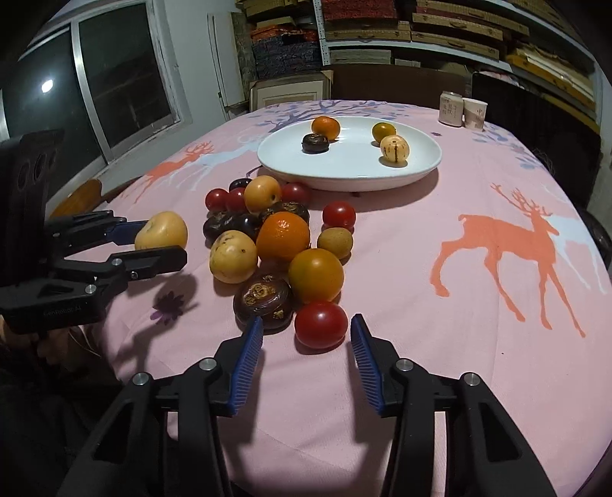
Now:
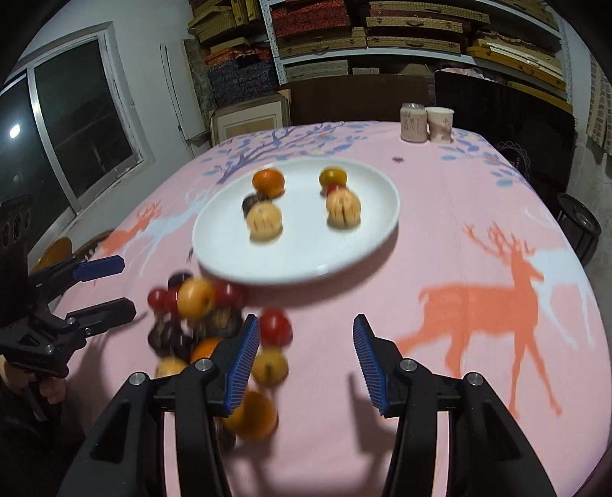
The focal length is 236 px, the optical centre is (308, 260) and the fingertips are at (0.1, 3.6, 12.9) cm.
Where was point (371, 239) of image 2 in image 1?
[418, 172]
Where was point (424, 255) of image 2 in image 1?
[459, 195]
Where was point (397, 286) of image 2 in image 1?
[439, 210]
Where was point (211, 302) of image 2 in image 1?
[278, 196]
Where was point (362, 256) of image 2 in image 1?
[410, 179]
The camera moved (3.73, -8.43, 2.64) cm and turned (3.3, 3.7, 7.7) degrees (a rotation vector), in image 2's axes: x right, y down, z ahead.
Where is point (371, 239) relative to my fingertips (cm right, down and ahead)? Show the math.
In image 1: (418, 172)
Lens distortion: too large to triangulate
Depth ≈ 22.9 cm
Right of the camera ≈ 6.4 cm
Down from the camera ≈ -2.1 cm
From the fingertips = (right, down, depth) - fingertips = (6.4, -2.1, 22.9) - (0.1, 3.6, 12.9) = (6.3, -5.7, 10.0) cm
Between the fingers? no
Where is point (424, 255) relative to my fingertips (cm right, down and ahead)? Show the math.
In image 1: (459, 195)
Lens distortion: too large to triangulate
Depth ≈ 22.7 cm
Right of the camera ≈ 12.2 cm
Down from the camera ≈ -0.5 cm
From the fingertips = (right, down, depth) - fingertips = (12.2, -0.5, 22.7) - (0.1, 3.6, 12.9) = (12.1, -4.1, 9.8) cm
Between the fingers? no
